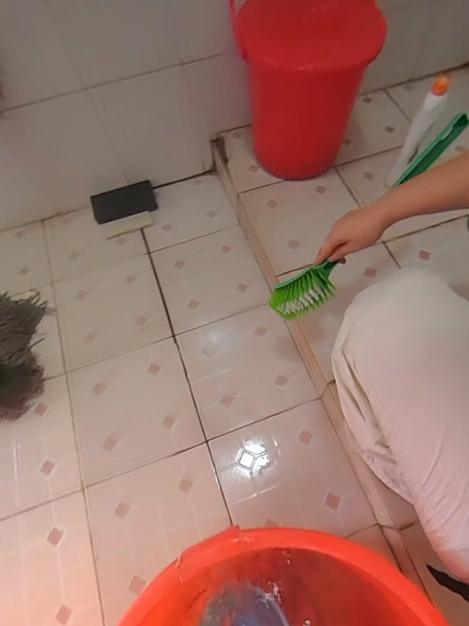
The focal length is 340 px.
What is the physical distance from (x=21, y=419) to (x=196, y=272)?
23.53 inches

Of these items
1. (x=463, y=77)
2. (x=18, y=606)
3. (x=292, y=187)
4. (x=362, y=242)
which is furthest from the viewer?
(x=463, y=77)

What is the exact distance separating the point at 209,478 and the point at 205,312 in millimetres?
440

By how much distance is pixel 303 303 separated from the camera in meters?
0.620

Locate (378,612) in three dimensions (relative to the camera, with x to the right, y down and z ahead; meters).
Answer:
(0.239, 0.497, 0.512)

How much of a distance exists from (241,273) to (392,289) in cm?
68.1

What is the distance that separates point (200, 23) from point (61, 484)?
42.92 inches

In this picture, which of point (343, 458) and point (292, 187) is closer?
point (343, 458)

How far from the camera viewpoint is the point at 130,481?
78.0 centimetres

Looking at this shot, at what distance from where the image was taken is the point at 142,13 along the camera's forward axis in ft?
2.138

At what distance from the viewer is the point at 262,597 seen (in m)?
0.437

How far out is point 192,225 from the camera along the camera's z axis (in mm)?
1111

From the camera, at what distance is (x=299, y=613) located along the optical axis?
1.687ft

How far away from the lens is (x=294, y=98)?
104.9 centimetres

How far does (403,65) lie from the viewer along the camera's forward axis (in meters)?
1.073

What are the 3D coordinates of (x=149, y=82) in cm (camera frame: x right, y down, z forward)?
(-21.8, -59.5, 94.9)

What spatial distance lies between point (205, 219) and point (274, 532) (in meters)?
0.933

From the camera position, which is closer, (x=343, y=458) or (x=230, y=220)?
(x=343, y=458)

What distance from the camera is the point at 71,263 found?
109.5 centimetres

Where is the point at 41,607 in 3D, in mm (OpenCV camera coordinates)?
(-399, 613, 681)

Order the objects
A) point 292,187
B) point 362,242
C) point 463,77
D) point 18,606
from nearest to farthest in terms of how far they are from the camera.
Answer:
1. point 362,242
2. point 18,606
3. point 292,187
4. point 463,77

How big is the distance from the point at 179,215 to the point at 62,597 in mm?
1023

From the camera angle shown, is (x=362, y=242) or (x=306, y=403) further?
(x=306, y=403)
